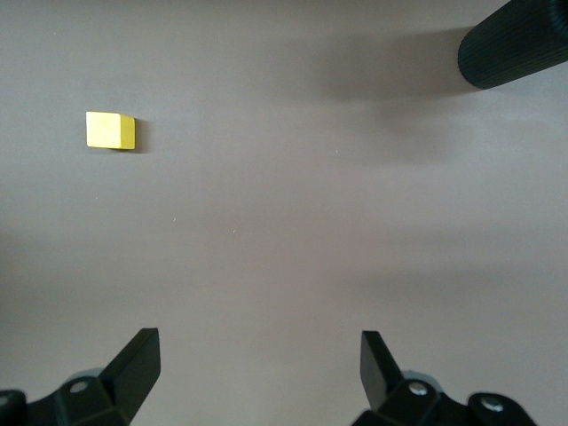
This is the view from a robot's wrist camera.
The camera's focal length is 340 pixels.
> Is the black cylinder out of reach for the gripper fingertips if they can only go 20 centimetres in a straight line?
yes
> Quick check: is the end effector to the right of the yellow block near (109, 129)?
yes
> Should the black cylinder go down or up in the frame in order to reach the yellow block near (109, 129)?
down
